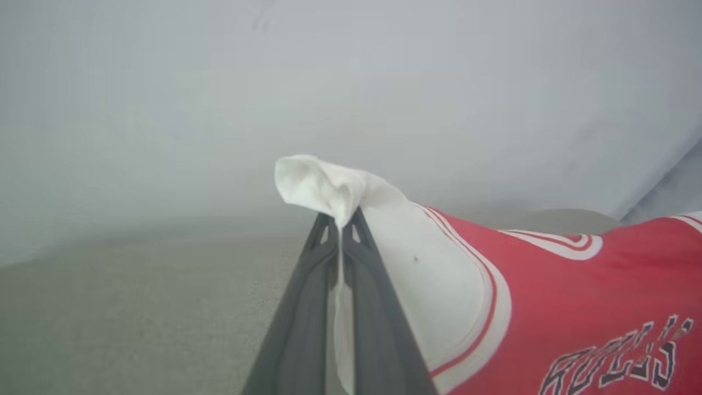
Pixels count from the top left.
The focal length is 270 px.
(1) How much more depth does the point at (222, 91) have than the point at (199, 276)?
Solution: 5.5 cm
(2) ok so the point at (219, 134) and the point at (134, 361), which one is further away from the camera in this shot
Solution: the point at (219, 134)
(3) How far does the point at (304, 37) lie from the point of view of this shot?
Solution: 35.9 cm
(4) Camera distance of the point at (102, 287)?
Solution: 29.6 cm
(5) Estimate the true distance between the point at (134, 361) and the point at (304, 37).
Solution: 41.2 cm
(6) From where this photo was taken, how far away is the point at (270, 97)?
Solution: 39.7 cm
